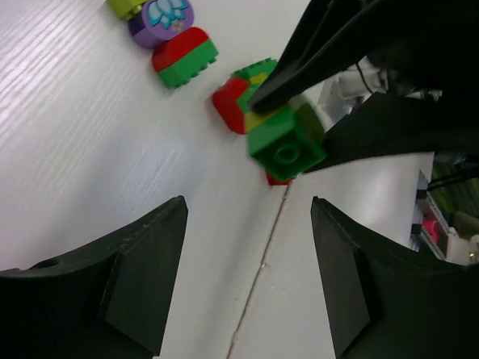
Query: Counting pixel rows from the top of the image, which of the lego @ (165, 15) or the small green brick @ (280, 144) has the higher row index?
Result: the small green brick
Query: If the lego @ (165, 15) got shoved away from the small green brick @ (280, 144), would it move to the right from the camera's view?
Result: no
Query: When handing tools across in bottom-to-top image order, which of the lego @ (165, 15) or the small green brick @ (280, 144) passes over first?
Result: the small green brick
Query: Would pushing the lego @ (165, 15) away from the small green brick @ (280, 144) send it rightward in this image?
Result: no
